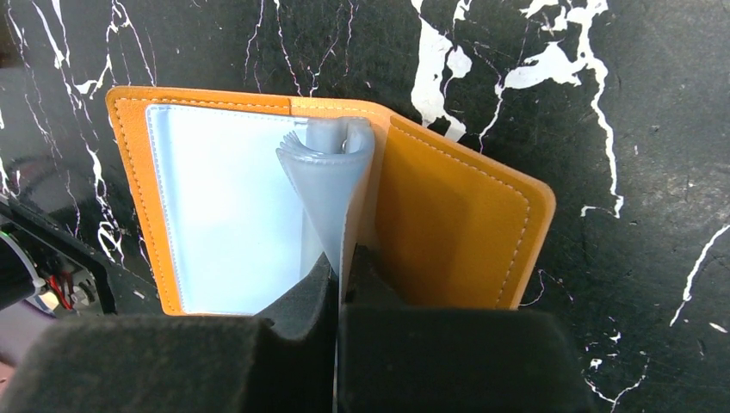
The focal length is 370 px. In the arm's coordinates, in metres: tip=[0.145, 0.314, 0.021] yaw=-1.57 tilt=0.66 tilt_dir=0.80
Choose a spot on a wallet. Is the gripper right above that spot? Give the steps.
Wallet: at (277, 180)
Going straight down, the gripper lands at: (357, 244)
Offset right in the picture ~ -0.018 m
Offset up in the picture ~ 0.033 m
Picture right, in the arm's axes = (cos(yaw), sin(yaw)) = (cos(-1.57), sin(-1.57)) = (0.001, -1.000)
Picture up, in the arm's axes = (-sin(yaw), cos(yaw)) = (1.000, 0.001)
Move = offset right * picture right + offset up * picture up = -0.018 * (0.001, -1.000) + 0.033 * (1.000, 0.001) = (0.033, 0.018) m
Goal = tip + move = (0.145, 0.314) + (0.033, 0.018) = (0.178, 0.332) m
Distance to move = sqrt(0.033**2 + 0.018**2) = 0.038 m
Lined up (within 0.02 m)? 0.038 >= 0.02, so no
